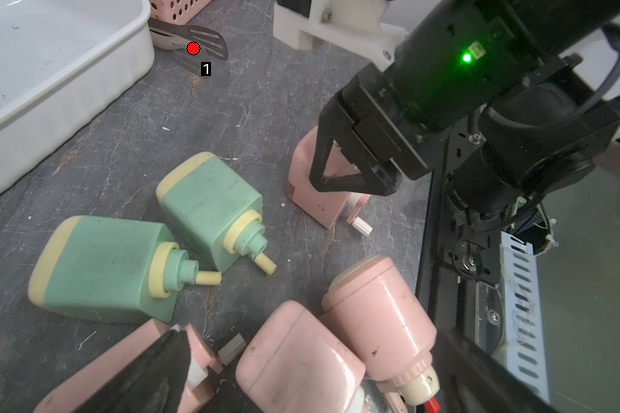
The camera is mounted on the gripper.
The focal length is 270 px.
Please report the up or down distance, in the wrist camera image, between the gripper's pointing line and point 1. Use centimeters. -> up 8.6
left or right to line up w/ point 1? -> left
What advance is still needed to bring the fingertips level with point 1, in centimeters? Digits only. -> 33.2
